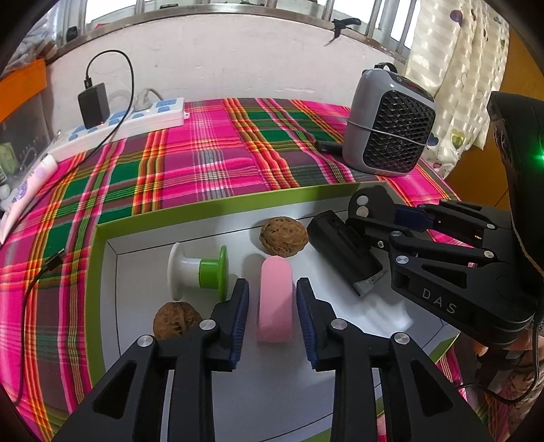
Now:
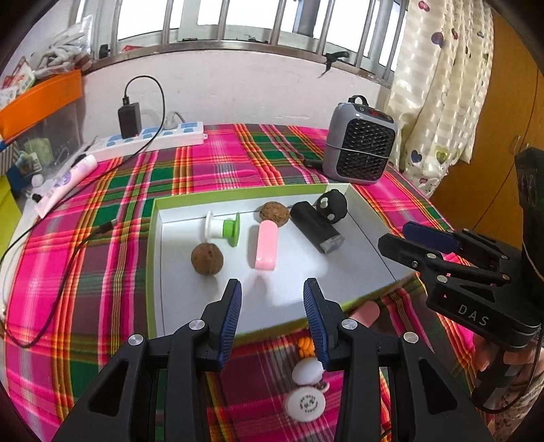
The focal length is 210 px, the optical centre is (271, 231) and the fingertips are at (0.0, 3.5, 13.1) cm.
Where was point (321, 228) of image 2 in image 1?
[356, 258]
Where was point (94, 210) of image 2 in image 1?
[46, 232]
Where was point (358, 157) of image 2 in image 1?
[391, 142]
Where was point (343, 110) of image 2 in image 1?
[373, 78]
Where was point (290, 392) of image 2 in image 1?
out of view
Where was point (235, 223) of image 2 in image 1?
[219, 265]
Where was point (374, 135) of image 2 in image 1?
[412, 115]
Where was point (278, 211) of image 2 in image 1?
[291, 236]
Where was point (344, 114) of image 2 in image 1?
[374, 83]
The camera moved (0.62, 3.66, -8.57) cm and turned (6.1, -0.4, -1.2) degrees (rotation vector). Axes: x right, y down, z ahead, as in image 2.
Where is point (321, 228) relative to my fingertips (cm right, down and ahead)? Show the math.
Match in image 1: (356, 258)
Lens distortion: small
Corrected for the turn = (356, 258) rotated by (-6.1, 0.4, 1.2) degrees = (359, 283)
Shift in y = 283 − 228 = 55 px
Pixels from centre = 283 − 231 = 52 px
Depth = (focal length × move down − pixels from centre × move ahead) / shift = (210 × 3.66 − 52 × (-8.57)) / 55 = (768.6 − (-445.64)) / 55 = 1214.24 / 55 = 22.1 cm
Right of the camera = (x − centre x) × depth / focal length = (321 − 271) × 22.1 / 210 = 5.3 cm
Down from the camera = (y − centre y) × depth / focal length = (228 − 231) × 22.1 / 210 = -0.3 cm
From the fingertips = (right, down, depth) − fingertips = (5.3, -0.3, 22.1) − (0.0, 3.5, 13.1) = (5.3, -3.8, 9.0) cm
Would the fingertips close on that exact spot? no
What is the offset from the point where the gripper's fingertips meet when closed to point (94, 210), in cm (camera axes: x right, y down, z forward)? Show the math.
Match in image 1: (46, 232)
Lens distortion: too large to triangulate
Estimated depth ≈ 20.5 cm
Right of the camera ≈ -23.9 cm
Down from the camera ≈ -2.7 cm
From the fingertips = (right, down, depth) − fingertips = (-23.9, -2.7, 20.5) − (0.0, 3.5, 13.1) = (-23.9, -6.2, 7.4) cm
Would the fingertips close on that exact spot? no
